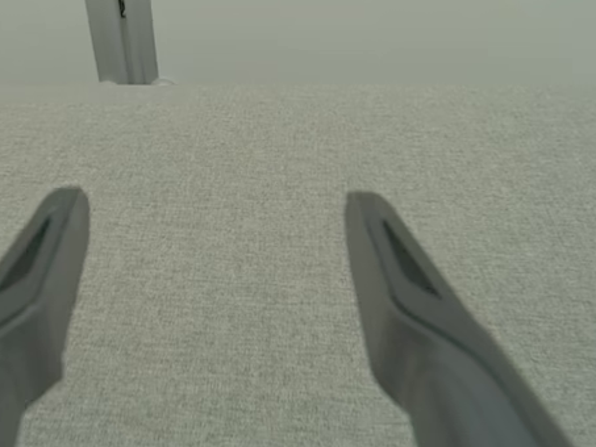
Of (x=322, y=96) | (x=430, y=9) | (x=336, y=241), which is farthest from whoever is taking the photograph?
(x=430, y=9)

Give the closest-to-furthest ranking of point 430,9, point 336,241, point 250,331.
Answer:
point 250,331
point 336,241
point 430,9

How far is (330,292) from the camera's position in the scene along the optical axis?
279 millimetres

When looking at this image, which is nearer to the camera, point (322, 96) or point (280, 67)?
point (322, 96)

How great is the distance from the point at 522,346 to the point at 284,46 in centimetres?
55.1

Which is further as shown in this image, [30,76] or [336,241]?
[30,76]

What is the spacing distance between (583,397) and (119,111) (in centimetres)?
30.1

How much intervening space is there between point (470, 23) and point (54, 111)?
1.652ft

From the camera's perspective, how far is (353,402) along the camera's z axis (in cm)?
24.0

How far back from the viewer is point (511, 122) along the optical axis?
1.353ft

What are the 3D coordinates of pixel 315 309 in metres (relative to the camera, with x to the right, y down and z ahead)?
(0.006, 0.034, 0.272)

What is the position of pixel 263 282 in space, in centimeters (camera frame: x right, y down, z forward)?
(-1.5, 2.5, 28.2)

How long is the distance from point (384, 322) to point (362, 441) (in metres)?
0.152

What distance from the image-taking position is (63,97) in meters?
0.432

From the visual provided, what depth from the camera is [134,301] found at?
0.269 m

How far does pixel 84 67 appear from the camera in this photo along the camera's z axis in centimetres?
75.0

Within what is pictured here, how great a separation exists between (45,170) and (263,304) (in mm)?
159

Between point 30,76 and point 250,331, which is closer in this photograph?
point 250,331

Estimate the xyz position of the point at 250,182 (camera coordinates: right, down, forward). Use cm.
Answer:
(-2.5, -2.2, 34.1)

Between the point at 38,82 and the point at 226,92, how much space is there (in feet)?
1.394

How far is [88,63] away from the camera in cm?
75.0

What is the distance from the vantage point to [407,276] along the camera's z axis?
9.6 cm

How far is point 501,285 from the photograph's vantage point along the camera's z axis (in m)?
0.289
